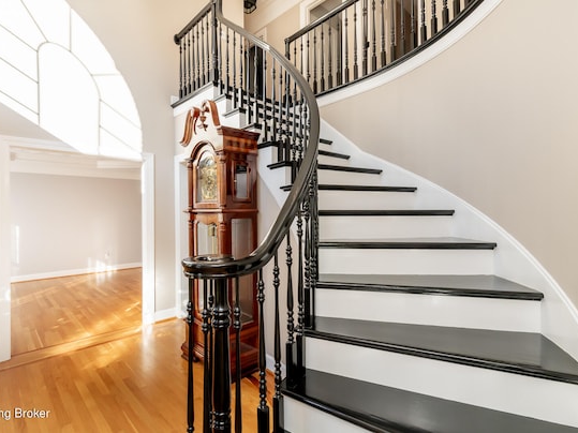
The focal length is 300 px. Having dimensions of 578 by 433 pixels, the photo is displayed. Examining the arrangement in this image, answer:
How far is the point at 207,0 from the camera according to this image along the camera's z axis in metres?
4.03

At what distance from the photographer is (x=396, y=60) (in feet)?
8.39

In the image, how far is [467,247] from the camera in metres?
1.61

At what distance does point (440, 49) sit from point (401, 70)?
15.2 inches

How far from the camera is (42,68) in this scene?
2.71 metres

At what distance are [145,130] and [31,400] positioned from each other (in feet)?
8.74

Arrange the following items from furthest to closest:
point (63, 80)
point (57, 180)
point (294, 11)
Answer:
point (57, 180)
point (294, 11)
point (63, 80)

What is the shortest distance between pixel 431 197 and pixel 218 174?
1.65 meters

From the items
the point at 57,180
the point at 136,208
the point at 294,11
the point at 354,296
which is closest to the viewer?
the point at 354,296

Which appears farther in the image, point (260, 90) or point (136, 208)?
point (136, 208)

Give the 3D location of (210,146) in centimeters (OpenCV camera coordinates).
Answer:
(-64, -57, 240)

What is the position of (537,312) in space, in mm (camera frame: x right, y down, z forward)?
(1036, 401, 1285)

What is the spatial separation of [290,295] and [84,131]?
9.74 feet

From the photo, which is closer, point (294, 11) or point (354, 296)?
point (354, 296)

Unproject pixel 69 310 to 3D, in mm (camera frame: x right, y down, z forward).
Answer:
(-2868, 1223, 3749)

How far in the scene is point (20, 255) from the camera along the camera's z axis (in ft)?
17.4

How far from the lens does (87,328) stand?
3.16 m

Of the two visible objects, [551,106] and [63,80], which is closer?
[551,106]

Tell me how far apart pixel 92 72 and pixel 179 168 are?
129cm

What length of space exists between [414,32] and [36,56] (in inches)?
134

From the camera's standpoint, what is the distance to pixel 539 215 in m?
1.35

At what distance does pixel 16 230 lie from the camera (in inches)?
208

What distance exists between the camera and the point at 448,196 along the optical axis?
2.15m
